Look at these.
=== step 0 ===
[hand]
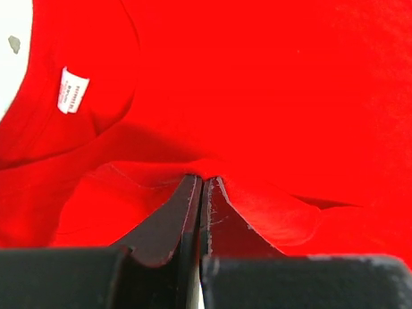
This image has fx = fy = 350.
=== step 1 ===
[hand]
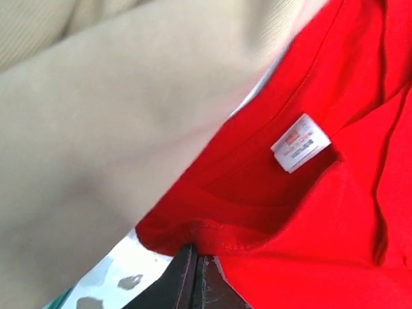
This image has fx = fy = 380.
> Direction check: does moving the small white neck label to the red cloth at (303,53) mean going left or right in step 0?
right
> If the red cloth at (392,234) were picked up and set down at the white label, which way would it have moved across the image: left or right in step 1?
left
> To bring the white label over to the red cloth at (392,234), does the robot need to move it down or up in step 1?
down
